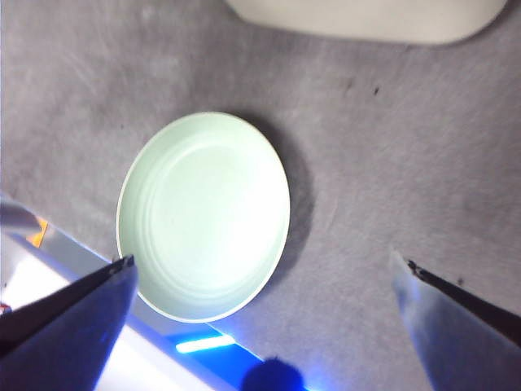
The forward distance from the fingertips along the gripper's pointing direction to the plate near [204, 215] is 21.7 cm.
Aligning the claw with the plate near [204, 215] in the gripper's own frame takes 6.1 cm left and 7.9 cm down.
